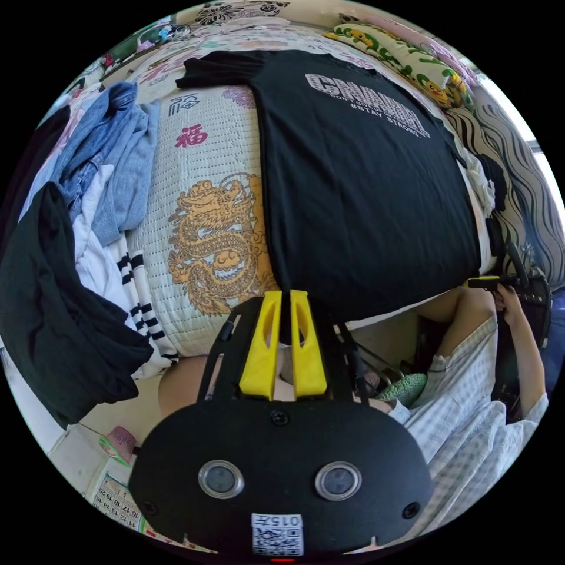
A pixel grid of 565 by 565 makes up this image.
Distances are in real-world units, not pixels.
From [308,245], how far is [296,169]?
0.658 ft

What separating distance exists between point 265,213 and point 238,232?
0.249 feet

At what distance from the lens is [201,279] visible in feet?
1.095

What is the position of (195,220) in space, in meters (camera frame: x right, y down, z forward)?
(-0.200, -0.153, 0.324)

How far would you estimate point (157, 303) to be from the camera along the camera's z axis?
0.309m

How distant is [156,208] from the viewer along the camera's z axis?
306 millimetres

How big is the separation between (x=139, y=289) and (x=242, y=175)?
36.2 centimetres

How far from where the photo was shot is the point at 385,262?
1.345 ft

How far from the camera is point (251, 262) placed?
0.366 metres

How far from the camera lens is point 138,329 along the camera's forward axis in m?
0.270

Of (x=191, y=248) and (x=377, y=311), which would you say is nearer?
(x=191, y=248)

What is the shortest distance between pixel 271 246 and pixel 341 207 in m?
0.207

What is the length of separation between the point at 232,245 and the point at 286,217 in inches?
5.50

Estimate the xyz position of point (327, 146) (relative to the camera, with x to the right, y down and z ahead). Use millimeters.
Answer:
(118, -386, 345)

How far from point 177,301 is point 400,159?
78.2cm

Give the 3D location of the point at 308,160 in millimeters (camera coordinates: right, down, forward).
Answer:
(62, -329, 352)

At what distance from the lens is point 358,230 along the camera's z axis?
1.273 feet

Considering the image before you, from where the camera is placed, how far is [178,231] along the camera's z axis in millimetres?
315

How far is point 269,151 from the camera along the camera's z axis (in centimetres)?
33.3
